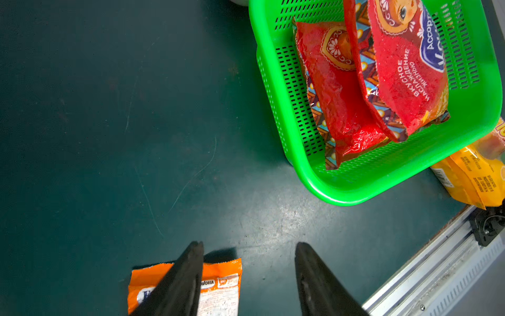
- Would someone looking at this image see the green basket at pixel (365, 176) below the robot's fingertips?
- no
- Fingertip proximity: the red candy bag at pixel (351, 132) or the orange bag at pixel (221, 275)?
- the orange bag
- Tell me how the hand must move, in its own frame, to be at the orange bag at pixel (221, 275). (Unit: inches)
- left: 1 inch / down: 6 inches / forward: 3 inches
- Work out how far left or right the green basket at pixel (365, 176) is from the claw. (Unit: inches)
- right: 6 inches
